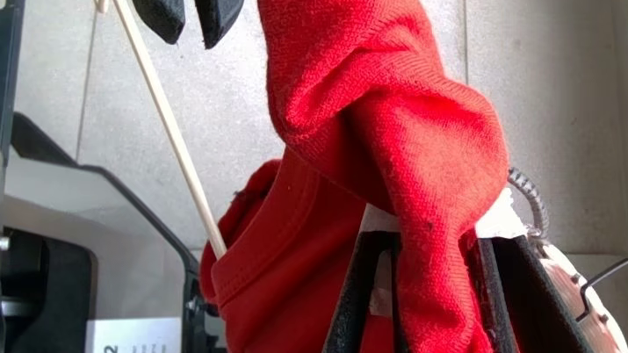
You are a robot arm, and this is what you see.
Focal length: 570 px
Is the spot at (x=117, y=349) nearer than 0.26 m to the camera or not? No
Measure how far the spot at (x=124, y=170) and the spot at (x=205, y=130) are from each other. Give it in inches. 5.7 in
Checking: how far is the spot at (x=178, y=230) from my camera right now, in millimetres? 909 mm
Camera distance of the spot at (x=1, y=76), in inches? 19.8 in
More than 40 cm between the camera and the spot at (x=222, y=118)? Yes
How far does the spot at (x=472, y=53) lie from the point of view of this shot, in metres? 0.934 m
